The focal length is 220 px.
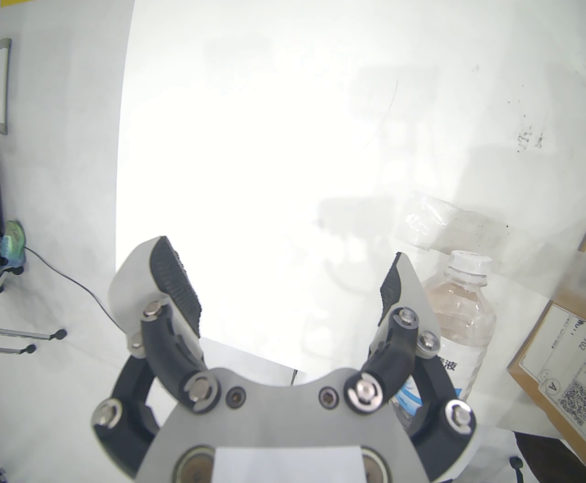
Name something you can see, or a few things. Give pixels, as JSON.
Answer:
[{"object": "water bottle", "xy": [457, 311]}, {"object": "clear plastic scrap", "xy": [440, 219]}]

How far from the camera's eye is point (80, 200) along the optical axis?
1017 mm

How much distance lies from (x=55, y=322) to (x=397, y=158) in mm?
1998

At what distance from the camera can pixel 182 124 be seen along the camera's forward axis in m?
0.227

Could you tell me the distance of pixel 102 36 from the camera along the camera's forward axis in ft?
2.735

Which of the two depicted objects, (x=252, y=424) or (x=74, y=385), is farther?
(x=74, y=385)

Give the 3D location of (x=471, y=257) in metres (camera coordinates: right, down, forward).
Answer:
(0.154, 0.012, 0.172)

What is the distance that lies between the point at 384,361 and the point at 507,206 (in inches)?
8.82

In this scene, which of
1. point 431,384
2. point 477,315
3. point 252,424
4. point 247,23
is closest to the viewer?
point 252,424

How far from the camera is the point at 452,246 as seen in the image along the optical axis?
0.679 feet

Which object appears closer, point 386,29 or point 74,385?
point 386,29

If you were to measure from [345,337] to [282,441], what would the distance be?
9.02 inches

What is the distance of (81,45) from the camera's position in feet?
2.818

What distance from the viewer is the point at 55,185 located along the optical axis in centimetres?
103.2

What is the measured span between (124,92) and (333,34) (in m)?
0.229

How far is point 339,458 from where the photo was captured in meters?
0.043

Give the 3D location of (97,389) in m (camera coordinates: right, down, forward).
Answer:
(-1.263, 0.988, 1.365)

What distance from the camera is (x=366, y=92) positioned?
0.619 ft
